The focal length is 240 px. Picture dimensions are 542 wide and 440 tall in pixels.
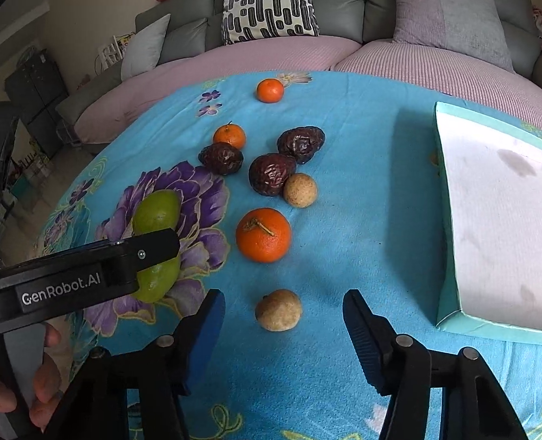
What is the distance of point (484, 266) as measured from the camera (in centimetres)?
10.8

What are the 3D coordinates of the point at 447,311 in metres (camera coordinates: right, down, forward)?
(0.086, 0.044, 0.089)

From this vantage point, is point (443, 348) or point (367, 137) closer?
point (443, 348)

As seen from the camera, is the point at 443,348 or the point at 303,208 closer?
the point at 443,348

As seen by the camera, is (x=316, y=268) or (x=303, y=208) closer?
(x=316, y=268)

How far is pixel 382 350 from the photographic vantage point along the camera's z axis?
0.07 m

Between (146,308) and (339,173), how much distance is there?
0.18 m

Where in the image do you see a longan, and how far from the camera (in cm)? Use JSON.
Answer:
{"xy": [278, 310], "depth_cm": 11.5}

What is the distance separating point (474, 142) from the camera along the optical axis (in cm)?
18.0

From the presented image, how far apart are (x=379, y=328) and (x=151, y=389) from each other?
80 mm

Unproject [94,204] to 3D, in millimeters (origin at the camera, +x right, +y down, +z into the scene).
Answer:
(-223, -23, 244)

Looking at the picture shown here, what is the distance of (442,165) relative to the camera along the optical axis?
142 millimetres

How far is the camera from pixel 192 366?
0.07 m

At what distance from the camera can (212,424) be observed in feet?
0.29

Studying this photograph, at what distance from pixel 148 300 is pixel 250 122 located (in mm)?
227

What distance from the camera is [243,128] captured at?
0.27 metres

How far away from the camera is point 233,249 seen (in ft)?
0.54

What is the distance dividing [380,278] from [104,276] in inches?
5.64
